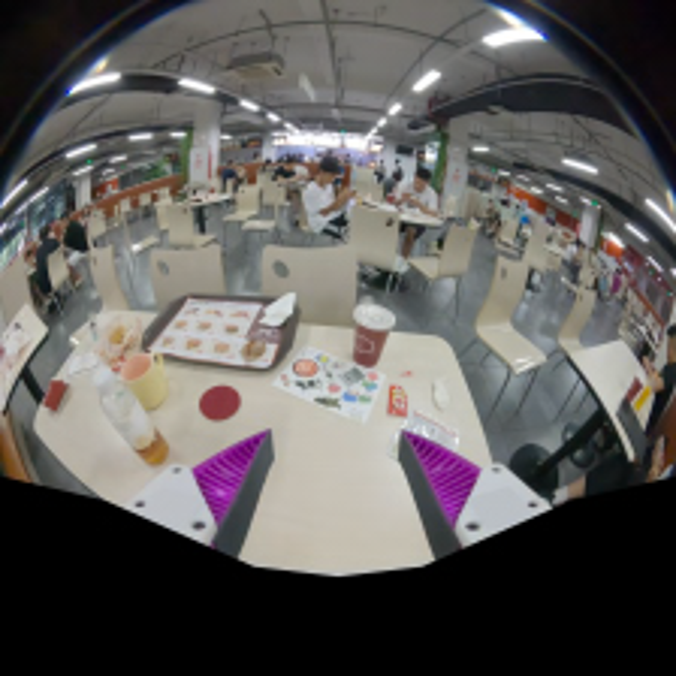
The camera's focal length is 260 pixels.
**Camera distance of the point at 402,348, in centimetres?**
About 68.6 cm.

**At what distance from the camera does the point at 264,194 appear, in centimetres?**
Maybe 358.4 cm.

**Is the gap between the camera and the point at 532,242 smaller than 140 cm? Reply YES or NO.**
NO

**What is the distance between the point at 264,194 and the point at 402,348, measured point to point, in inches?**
Just about 154.0 in.

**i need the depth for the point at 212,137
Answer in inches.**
Somewhere near 191.5 in.

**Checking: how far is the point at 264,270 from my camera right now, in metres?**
Roughly 0.905 m.

